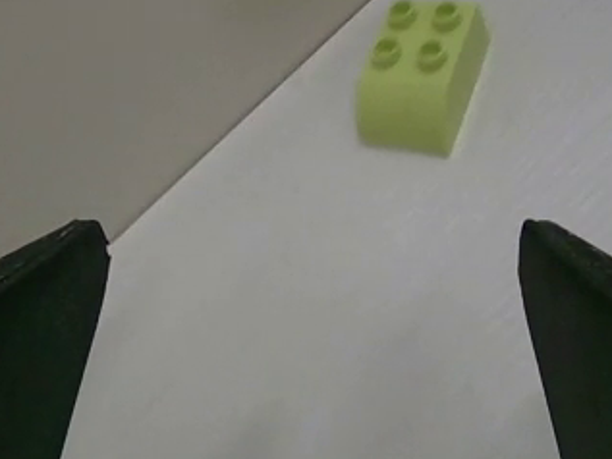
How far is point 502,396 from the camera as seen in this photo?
198mm

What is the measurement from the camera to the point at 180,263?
262 mm

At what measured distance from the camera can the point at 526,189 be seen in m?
0.221

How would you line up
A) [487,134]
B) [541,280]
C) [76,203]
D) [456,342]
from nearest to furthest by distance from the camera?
[541,280] → [456,342] → [487,134] → [76,203]

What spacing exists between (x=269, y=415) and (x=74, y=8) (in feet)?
0.427

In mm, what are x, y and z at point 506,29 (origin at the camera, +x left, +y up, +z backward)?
(-69, 68, -250)

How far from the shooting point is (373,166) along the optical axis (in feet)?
0.812

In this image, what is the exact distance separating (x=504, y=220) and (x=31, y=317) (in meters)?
0.142

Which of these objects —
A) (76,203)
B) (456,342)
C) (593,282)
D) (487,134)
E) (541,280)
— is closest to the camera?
(593,282)

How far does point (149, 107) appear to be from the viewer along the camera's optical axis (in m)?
0.252

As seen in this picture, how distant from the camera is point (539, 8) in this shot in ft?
0.816

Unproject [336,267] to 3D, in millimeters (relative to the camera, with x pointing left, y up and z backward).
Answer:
(-10, -11, -236)

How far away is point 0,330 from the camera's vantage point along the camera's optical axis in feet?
0.359

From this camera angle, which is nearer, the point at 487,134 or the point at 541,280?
the point at 541,280

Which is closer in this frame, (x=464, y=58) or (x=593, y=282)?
(x=593, y=282)

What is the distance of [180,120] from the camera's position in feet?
0.866

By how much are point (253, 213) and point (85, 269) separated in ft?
0.391

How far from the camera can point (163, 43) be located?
0.240 metres

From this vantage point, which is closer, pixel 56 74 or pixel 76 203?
pixel 56 74

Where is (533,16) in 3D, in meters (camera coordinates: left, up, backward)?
(-0.077, 0.072, -0.248)

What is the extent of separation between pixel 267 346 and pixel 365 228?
0.047 m

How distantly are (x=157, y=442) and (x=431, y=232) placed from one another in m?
0.104
